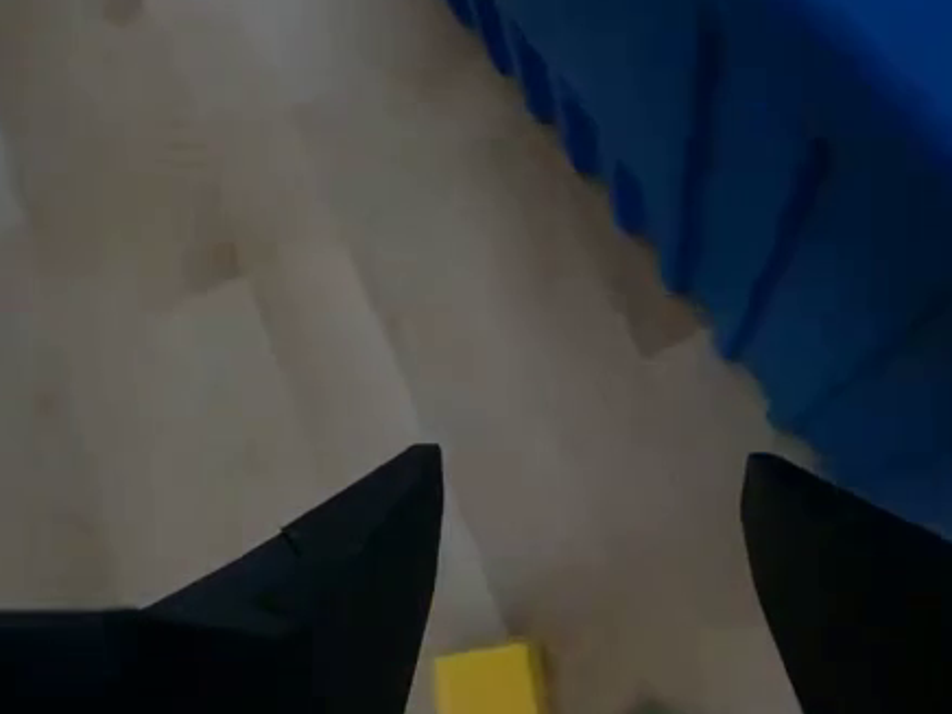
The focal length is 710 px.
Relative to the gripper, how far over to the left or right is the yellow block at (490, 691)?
To be in line with the yellow block at (490, 691), the fingertips should slide 22 mm left.
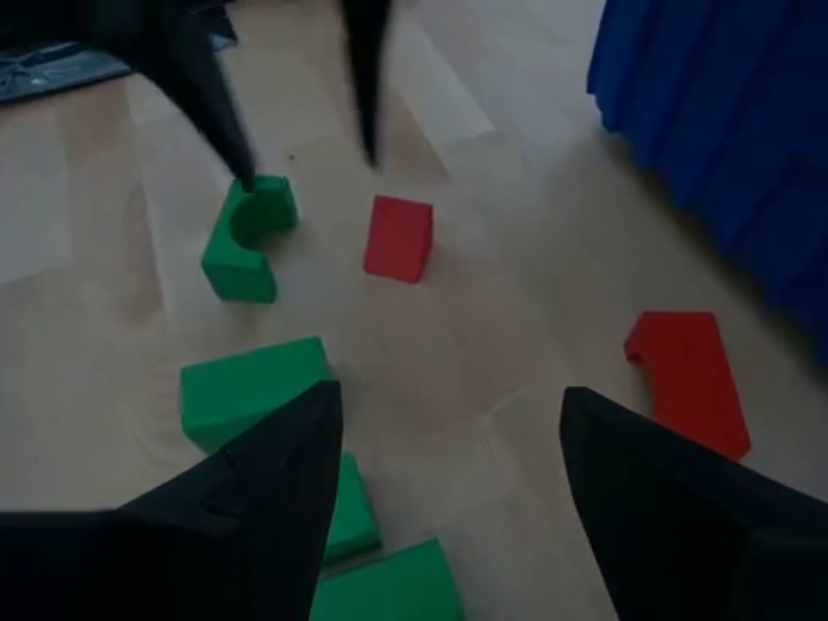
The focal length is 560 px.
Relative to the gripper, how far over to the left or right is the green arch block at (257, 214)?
To be in line with the green arch block at (257, 214), the fingertips should slide 85 mm left.
